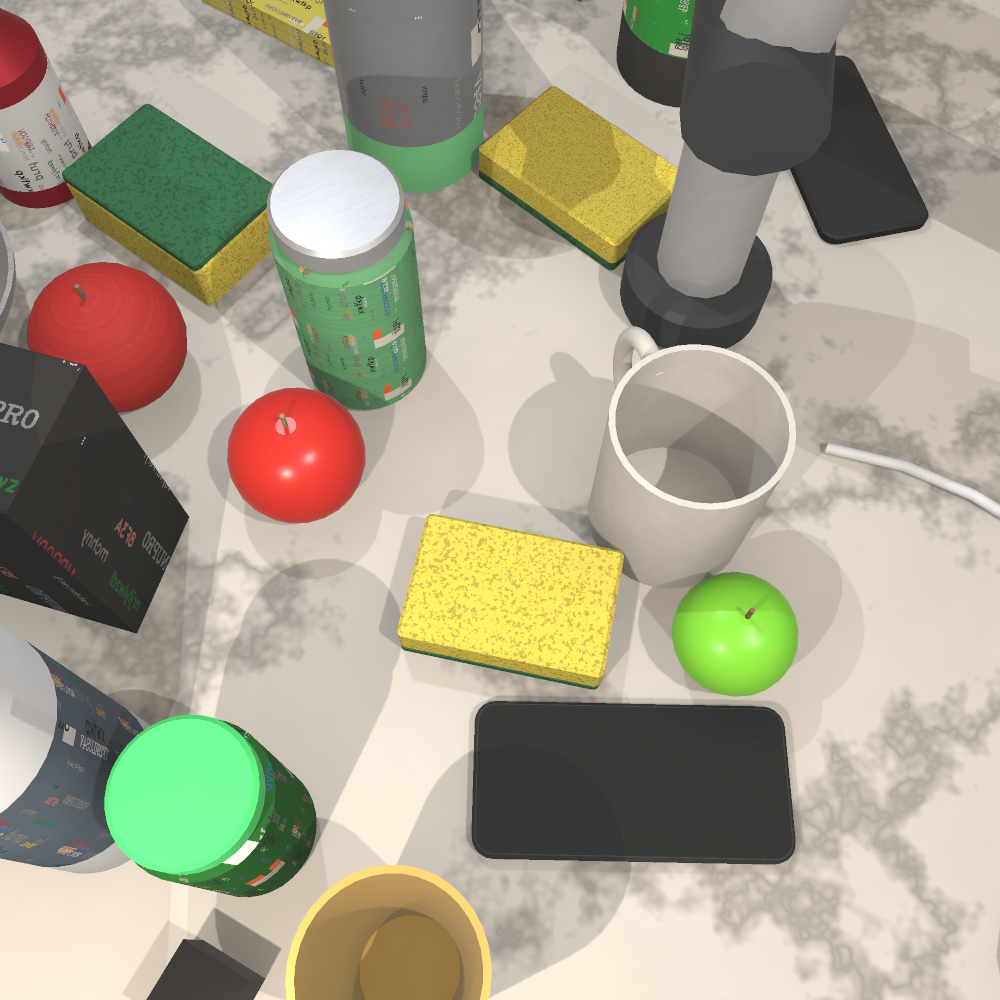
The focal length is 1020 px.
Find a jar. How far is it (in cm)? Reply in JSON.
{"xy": [350, 275], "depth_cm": 46.7}
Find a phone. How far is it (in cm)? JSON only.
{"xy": [858, 171], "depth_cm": 64.4}
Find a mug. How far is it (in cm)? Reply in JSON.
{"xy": [689, 453], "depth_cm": 56.6}
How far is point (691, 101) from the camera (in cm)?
43.3
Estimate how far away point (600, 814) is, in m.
0.482
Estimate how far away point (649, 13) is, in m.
0.624
